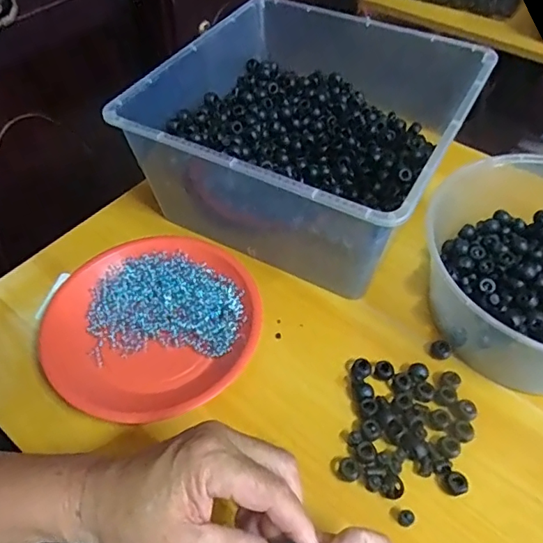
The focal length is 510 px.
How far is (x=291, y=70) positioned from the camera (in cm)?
66.2

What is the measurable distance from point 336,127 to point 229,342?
0.302 metres

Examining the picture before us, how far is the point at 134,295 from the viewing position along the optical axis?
494 mm

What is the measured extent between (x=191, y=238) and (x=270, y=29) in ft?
0.985

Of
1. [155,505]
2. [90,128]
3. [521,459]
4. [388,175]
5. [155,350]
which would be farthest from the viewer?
[90,128]

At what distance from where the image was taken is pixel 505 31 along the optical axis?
37.37 inches

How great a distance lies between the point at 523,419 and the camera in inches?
16.47

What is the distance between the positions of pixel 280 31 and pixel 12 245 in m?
0.436

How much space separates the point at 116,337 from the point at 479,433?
1.066 ft

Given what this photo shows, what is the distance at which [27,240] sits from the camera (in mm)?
659

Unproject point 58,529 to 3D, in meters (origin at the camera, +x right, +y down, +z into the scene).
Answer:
(-0.120, 0.145, 0.288)

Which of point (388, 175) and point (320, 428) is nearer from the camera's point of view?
point (320, 428)

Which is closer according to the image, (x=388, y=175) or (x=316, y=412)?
(x=316, y=412)

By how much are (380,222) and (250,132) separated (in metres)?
0.258

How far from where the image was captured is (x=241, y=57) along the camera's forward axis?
0.629m

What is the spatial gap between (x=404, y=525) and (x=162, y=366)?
23.6 cm

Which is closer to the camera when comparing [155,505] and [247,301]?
[155,505]

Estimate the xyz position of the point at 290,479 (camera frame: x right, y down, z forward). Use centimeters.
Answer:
(1.1, 12.2, 30.0)

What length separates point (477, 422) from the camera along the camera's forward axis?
419 mm

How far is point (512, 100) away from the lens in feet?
5.012

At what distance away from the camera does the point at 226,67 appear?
61.2 centimetres

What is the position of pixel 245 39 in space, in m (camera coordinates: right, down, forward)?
(-0.032, -0.286, 0.621)

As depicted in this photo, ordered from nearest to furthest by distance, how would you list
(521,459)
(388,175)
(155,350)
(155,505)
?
(155,505) < (521,459) < (155,350) < (388,175)
